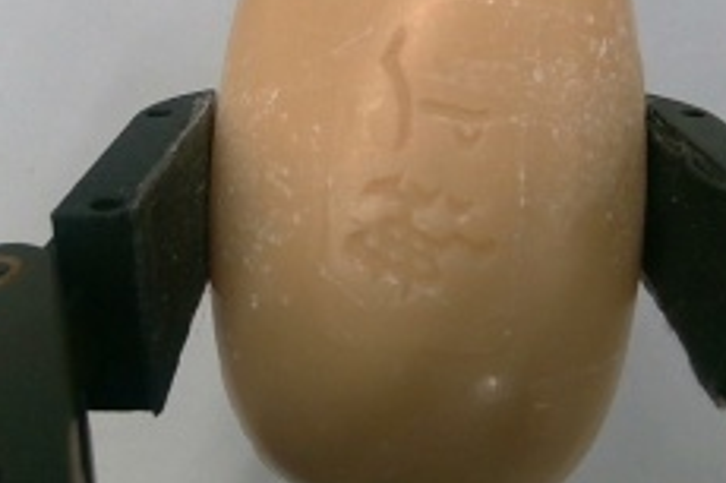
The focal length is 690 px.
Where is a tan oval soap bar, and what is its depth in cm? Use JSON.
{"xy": [427, 143], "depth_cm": 7.9}
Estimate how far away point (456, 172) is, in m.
0.079
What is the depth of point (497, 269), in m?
0.079
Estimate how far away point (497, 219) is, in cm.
7.9
